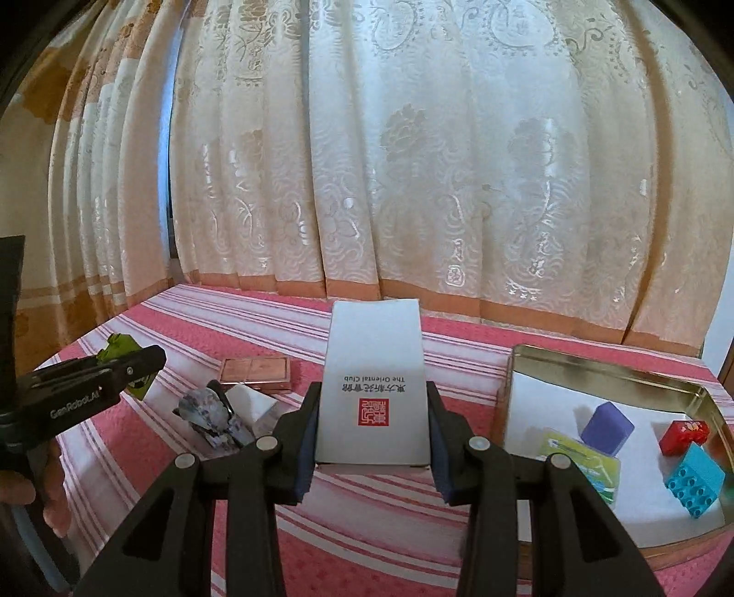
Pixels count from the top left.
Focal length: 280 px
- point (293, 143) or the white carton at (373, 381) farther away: Point (293, 143)
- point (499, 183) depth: 0.316 metres
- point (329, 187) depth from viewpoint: 0.356 metres
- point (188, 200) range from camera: 0.459 metres
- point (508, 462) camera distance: 0.064 metres
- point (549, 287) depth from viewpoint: 0.342 metres
